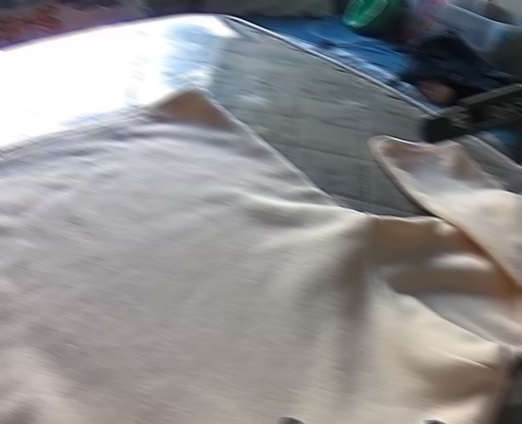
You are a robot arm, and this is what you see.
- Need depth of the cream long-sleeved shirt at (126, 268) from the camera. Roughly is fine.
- 9 inches.
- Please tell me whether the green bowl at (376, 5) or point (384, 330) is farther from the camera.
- The green bowl at (376, 5).
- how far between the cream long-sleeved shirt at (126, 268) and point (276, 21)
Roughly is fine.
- 75 inches.
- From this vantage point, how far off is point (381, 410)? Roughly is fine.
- 7 inches.
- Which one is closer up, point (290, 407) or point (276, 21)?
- Point (290, 407).
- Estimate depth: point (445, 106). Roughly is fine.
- 57 inches.
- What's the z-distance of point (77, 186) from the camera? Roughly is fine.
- 11 inches.
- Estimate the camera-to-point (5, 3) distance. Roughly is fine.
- 58 inches.
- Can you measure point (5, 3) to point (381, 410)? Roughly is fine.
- 71 inches.
